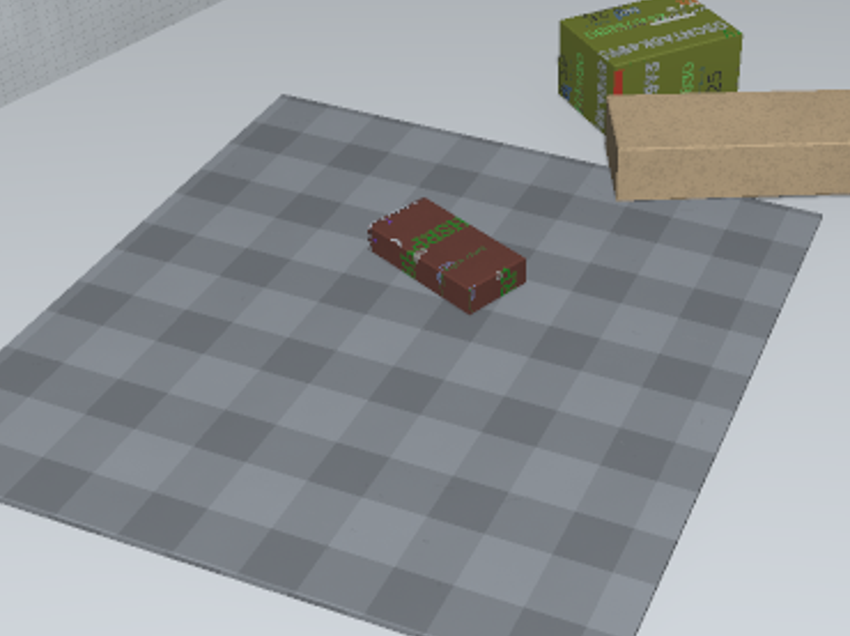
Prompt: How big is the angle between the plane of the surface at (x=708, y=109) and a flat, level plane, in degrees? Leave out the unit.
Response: 0

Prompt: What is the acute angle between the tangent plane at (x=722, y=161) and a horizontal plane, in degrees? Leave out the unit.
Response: 90

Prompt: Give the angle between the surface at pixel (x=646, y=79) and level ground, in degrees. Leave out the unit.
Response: 90

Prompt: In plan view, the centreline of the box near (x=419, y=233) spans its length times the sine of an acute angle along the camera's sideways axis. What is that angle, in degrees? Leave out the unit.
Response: 40

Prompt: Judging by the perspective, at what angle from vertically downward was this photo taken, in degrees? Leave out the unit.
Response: 52

